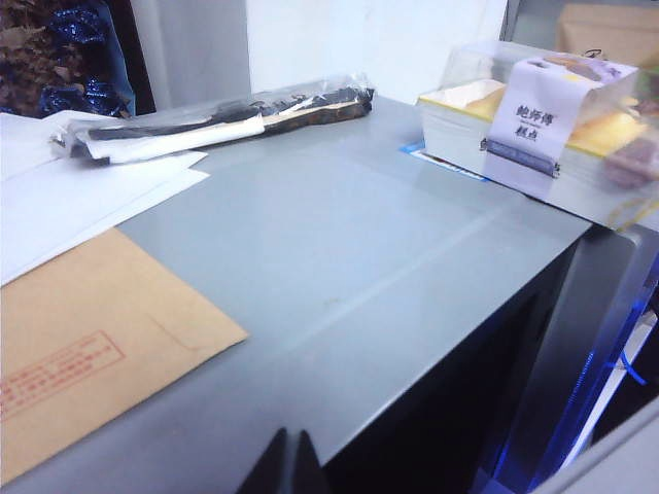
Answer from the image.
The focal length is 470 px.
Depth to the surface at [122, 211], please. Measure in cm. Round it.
22 centimeters

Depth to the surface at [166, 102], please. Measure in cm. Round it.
67 centimeters

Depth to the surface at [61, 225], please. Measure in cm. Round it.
20 centimeters

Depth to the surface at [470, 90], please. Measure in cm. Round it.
27 centimeters

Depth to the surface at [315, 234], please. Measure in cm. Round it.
21 centimeters

